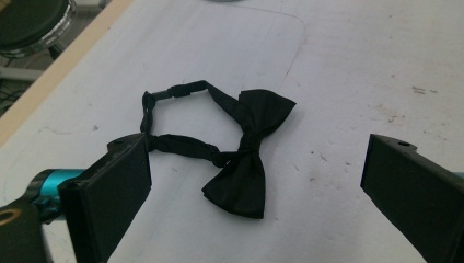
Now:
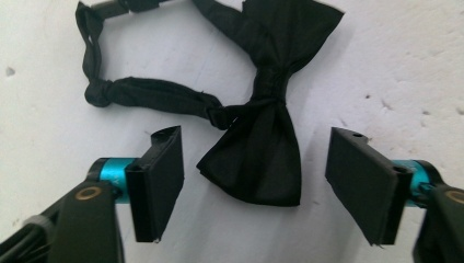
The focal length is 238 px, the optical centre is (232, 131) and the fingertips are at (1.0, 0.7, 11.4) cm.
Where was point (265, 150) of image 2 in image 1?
[243, 180]
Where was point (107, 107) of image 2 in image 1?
[152, 152]
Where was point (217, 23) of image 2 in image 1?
[222, 106]
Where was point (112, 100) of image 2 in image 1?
[155, 147]
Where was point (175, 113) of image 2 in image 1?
[192, 157]
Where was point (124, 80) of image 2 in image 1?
[164, 135]
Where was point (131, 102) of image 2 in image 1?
[167, 149]
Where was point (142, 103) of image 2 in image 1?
[173, 150]
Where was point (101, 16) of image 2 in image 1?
[155, 99]
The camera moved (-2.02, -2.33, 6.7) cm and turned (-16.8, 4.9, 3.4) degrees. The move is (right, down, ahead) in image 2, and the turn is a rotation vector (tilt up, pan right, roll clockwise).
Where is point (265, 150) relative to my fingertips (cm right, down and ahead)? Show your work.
In image 1: (243, 180)
Lens distortion: small
Corrected for the turn = (243, 180) rotated by (16.8, -4.9, -3.4) degrees = (223, 109)
Parallax in x = 223 - 265 = -42 px
Pixels from centre = 223 - 232 = -9 px
Depth = (focal length × move right - pixels from centre × move ahead) / parallax = (238 × (-2.02) - (-9) × 6.7) / (-42) = (-480.76 - (-60.3)) / (-42) = -420.46 / (-42) = 10.0 cm
Right of the camera = (x - centre x) × depth / focal length = (265 - 232) × 10.0 / 238 = 1.4 cm
Down from the camera = (y - centre y) × depth / focal length = (150 - 131) × 10.0 / 238 = 0.8 cm
Offset = (right, down, depth) - fingertips = (1.4, 0.8, 10.0) - (1.0, 0.7, 11.4) = (0.4, 0.1, -1.4) cm
Is that point where the fingertips would close? yes
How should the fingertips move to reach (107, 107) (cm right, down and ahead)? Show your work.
In image 1: (152, 152)
Lens distortion: small
Corrected for the turn = (152, 152) rotated by (16.8, -4.9, -3.4) degrees = (126, 87)
Parallax in y = 87 - 107 = -20 px
Pixels from centre = 87 - 131 = -44 px
Depth = (focal length × move down - pixels from centre × move ahead) / parallax = (238 × (-2.33) - (-44) × 6.7) / (-20) = (-554.54 - (-294.8)) / (-20) = -259.74 / (-20) = 13.0 cm
Right of the camera = (x - centre x) × depth / focal length = (107 - 232) × 13.0 / 238 = -6.8 cm
Down from the camera = (y - centre y) × depth / focal length = (107 - 131) × 13.0 / 238 = -1.3 cm
Offset = (right, down, depth) - fingertips = (-6.8, -1.3, 13.0) - (1.0, 0.7, 11.4) = (-7.8, -2.0, 1.6) cm
Is that point where the fingertips would close? no
